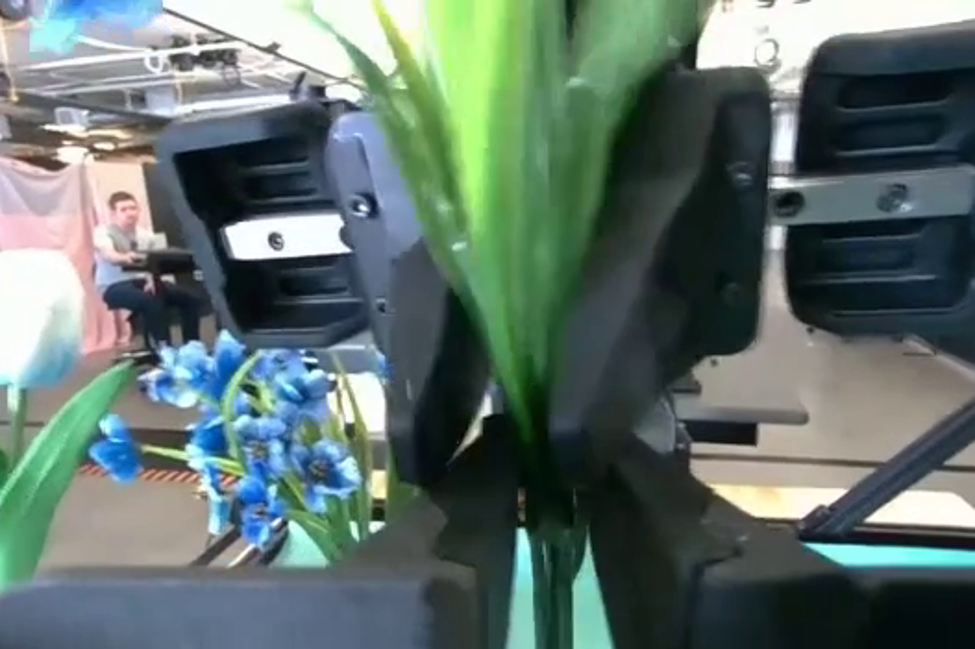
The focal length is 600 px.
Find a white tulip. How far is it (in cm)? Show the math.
Position in the image: (17, 330)
Opposite edges: (20, 250), (20, 387)
Size in pixels = 387 - 250 = 137 px
Real size ~ 4.7 cm
Distance = focal length * real size / size in pixels = 600 * 4.7 / 137 = 20.6 cm
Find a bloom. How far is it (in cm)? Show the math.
Position in the image: (326, 468)
Opposite edges: (315, 442), (336, 496)
Size in pixels = sqrt((336 - 315)**2 + (496 - 442)**2) = 58 px
Real size ~ 2.6 cm
Distance = focal length * real size / size in pixels = 600 * 2.6 / 58 = 26.9 cm
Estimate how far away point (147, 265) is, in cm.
383.2
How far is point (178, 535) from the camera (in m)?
2.27
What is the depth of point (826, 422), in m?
2.98
